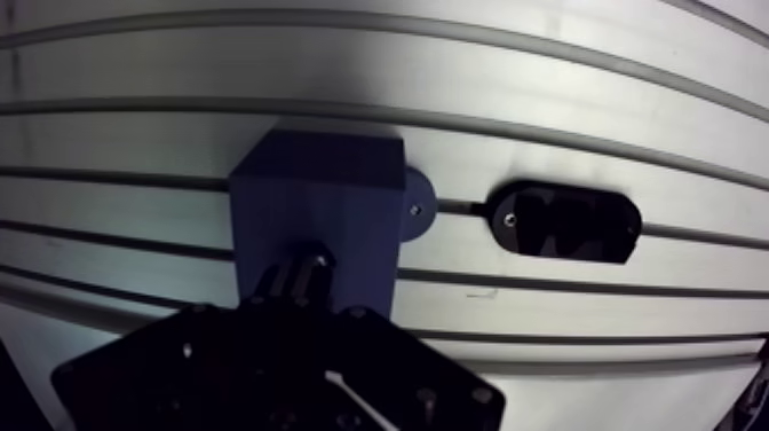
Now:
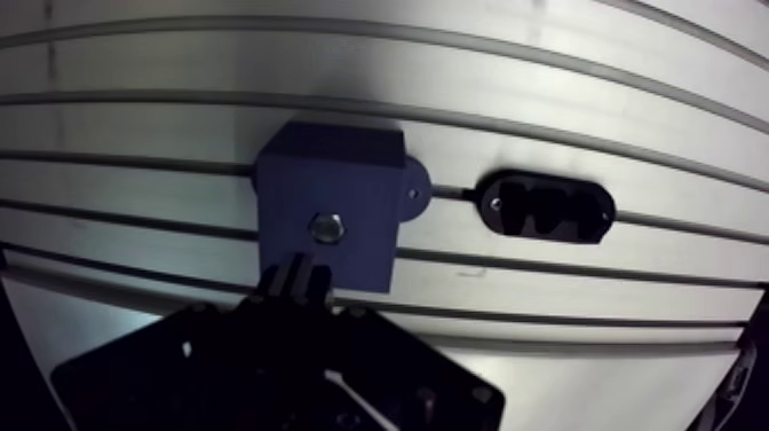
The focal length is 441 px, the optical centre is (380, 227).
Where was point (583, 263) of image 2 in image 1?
[603, 280]
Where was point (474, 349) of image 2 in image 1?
[484, 373]
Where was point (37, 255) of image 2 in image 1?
[16, 274]
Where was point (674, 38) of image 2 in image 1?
[706, 31]
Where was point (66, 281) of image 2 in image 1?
[47, 301]
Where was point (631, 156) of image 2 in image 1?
[658, 163]
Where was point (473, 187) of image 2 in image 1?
[483, 201]
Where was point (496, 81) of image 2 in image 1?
[510, 80]
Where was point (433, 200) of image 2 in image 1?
[438, 216]
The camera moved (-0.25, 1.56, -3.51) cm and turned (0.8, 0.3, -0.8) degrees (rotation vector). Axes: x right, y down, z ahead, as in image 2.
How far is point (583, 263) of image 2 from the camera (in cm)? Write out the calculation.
In image 1: (603, 280)
Lens distortion: too large to triangulate
Estimated depth: about 31.2 cm
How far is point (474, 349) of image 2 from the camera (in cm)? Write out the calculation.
In image 1: (484, 373)
Lens distortion: too large to triangulate
Estimated depth: about 34.5 cm
